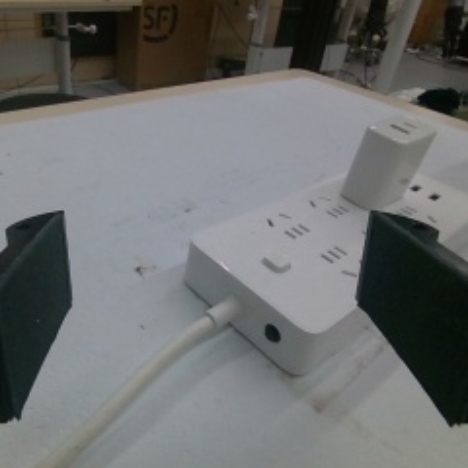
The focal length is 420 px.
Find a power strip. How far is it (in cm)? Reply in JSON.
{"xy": [275, 258], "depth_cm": 21.6}
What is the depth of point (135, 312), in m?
0.221
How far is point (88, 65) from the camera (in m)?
2.631
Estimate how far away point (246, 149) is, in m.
0.409
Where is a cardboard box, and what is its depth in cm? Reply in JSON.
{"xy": [164, 30], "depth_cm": 250.1}
